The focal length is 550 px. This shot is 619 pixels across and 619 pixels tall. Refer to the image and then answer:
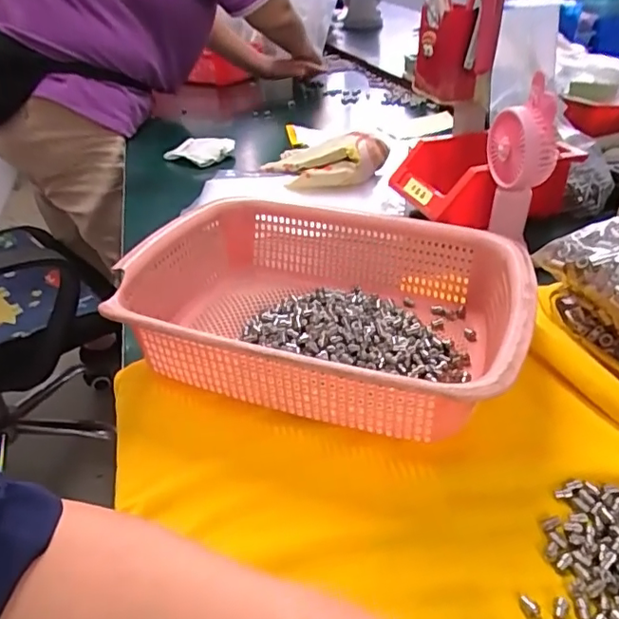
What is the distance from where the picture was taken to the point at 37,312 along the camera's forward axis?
108.4 cm

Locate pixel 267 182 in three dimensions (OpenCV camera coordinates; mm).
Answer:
(-57, -170, 745)

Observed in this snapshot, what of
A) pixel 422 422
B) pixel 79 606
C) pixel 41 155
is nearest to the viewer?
pixel 79 606

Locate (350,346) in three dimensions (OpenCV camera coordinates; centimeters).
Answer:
(3.2, 2.8, 42.7)

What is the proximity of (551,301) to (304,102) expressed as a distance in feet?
2.829

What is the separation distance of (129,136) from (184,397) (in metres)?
0.709

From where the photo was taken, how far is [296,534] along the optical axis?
1.061 feet

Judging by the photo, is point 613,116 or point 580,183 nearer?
point 580,183

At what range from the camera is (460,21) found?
0.609 metres

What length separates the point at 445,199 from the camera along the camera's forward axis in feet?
1.961

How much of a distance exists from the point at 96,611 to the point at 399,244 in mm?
372

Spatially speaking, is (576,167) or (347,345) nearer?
(347,345)

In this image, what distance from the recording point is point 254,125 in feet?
3.655

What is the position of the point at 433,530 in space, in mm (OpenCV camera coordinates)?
(72, 129, 323)

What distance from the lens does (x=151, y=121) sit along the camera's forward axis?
104.3 centimetres

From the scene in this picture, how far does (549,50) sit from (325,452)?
703mm

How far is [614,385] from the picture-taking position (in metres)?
0.388

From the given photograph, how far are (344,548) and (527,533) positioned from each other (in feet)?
0.353

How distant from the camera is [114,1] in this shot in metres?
0.884

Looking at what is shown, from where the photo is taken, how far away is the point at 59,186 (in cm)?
99.0

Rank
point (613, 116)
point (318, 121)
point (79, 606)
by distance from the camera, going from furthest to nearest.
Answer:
point (318, 121) → point (613, 116) → point (79, 606)

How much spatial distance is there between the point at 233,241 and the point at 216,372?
190 mm

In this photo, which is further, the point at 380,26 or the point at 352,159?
the point at 380,26
